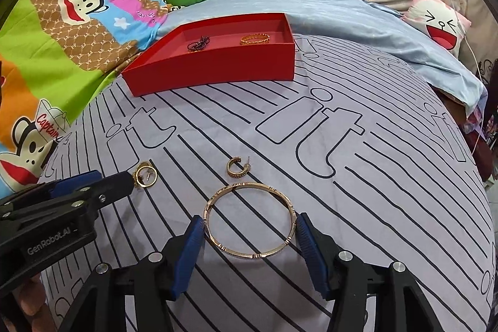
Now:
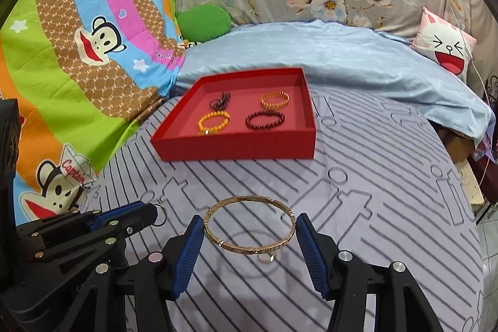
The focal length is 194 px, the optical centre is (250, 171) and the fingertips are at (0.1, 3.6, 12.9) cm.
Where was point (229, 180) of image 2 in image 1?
[200, 100]
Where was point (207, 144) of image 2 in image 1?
[179, 67]
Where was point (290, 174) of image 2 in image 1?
[268, 91]
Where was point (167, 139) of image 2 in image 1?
[138, 67]
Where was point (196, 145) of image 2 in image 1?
[168, 69]
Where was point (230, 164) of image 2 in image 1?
[202, 88]
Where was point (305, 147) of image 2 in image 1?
[284, 67]
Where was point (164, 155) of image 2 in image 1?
[135, 90]
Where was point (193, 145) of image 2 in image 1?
[165, 69]
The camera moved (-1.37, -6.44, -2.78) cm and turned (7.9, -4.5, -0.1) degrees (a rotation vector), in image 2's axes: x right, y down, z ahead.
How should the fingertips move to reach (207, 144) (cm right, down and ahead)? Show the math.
Match in image 1: (179, 67)
Lens distortion: too large to triangulate
Estimated depth ~ 25.8 cm
Right of the camera = (x - centre x) * depth / focal length = (207 - 250) * 25.8 / 194 = -5.7 cm
Down from the camera = (y - centre y) * depth / focal length = (144 - 171) * 25.8 / 194 = -3.6 cm
Offset = (right, down, depth) - fingertips = (-5.7, -3.6, 25.8) - (0.1, 3.6, 12.9) = (-5.8, -7.2, 12.9) cm
Between the fingers? no
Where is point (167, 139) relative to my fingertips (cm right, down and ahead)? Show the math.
Match in image 1: (138, 67)
Lens distortion: too large to triangulate
Estimated depth ~ 25.8 cm
Right of the camera ~ -11.8 cm
Down from the camera ~ -4.5 cm
Offset = (right, down, depth) - fingertips = (-11.8, -4.5, 25.8) - (0.1, 3.6, 12.9) = (-11.9, -8.1, 12.9) cm
Between the fingers? no
